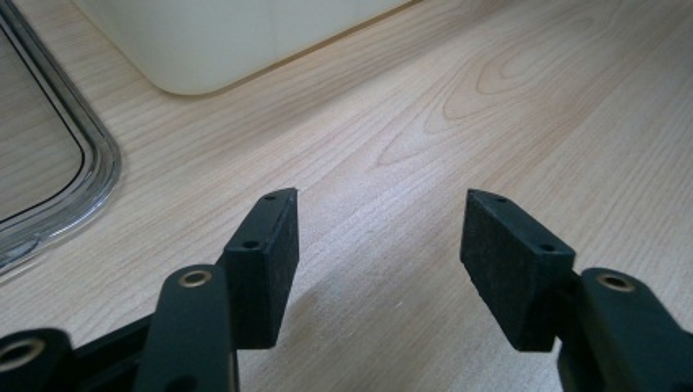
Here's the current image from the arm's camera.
From the lens, point (x=373, y=43) is about 208 mm away.
The segment joining point (x=363, y=23) and point (x=228, y=200) has a length of 148 mm.
The camera is separated from point (x=308, y=219) by 133 mm.
Relative to the camera, point (x=164, y=374) sits at a depth of 46 mm.
Relative to the camera, point (x=499, y=105) sits at a depth of 178 mm.
Seen from the camera, point (x=471, y=72) lies at a depth of 194 mm.
Ranking point (x=363, y=23) and point (x=228, y=200) by depth, the farther comes out as point (x=363, y=23).
